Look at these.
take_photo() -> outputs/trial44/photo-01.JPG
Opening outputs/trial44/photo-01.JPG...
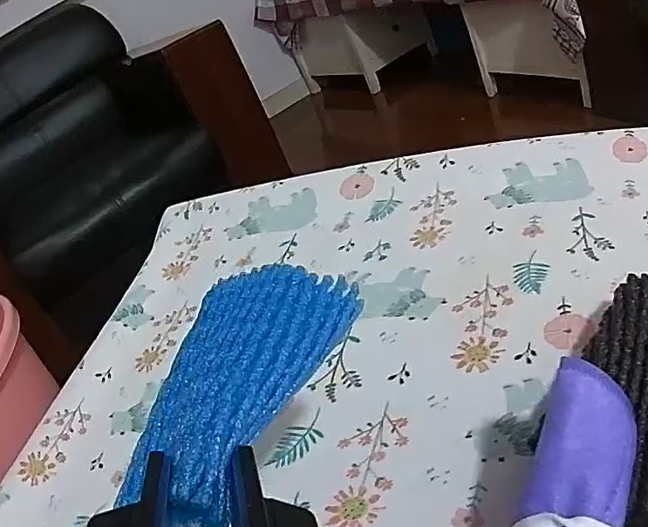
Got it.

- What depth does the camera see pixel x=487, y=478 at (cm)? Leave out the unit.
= 17.7
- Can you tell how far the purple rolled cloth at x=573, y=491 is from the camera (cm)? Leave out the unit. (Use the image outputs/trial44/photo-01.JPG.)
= 13.1
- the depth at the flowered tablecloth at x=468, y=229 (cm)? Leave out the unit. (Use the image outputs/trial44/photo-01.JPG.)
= 29.6
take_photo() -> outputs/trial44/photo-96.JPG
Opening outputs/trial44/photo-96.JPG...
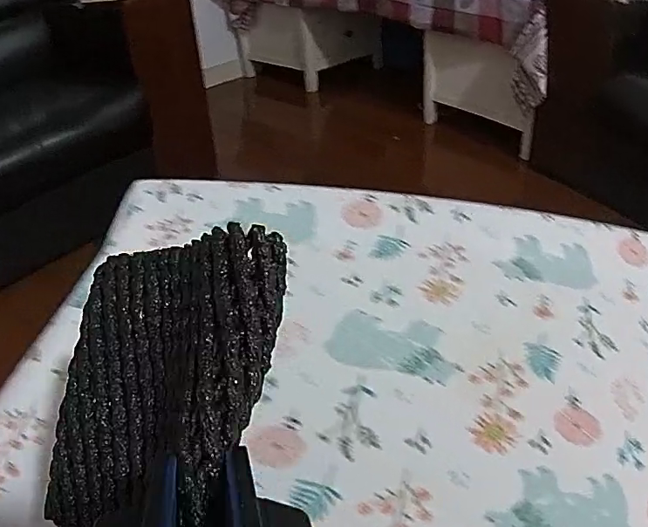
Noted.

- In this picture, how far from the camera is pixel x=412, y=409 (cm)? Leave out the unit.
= 23.4
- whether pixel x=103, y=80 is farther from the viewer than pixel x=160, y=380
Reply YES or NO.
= YES
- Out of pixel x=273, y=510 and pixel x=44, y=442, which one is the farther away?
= pixel x=44, y=442
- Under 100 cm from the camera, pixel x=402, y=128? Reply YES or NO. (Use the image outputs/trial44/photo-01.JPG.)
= NO
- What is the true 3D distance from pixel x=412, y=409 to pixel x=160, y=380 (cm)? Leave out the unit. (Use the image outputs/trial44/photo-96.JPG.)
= 13.4
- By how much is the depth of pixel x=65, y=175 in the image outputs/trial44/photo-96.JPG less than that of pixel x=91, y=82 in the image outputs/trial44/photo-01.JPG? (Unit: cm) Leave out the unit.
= 44.2
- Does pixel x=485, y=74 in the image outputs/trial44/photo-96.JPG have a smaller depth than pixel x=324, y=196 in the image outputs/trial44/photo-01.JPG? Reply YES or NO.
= NO
